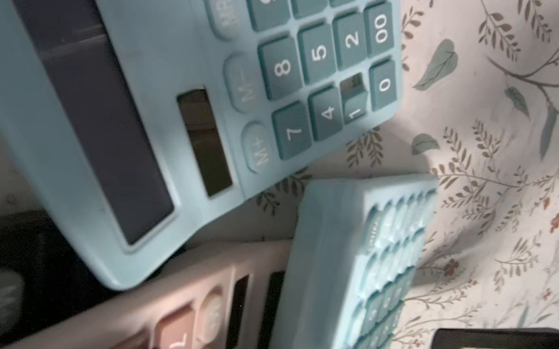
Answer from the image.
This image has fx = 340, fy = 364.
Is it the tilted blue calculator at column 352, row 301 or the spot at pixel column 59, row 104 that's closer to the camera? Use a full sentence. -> In the depth comparison of the tilted blue calculator at column 352, row 301 and the spot at pixel column 59, row 104, the closer one is the spot at pixel column 59, row 104.
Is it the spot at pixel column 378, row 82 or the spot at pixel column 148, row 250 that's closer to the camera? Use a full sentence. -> In the depth comparison of the spot at pixel column 378, row 82 and the spot at pixel column 148, row 250, the closer one is the spot at pixel column 148, row 250.
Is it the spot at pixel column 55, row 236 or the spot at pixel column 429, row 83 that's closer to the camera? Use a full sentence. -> In the depth comparison of the spot at pixel column 55, row 236 and the spot at pixel column 429, row 83, the closer one is the spot at pixel column 55, row 236.
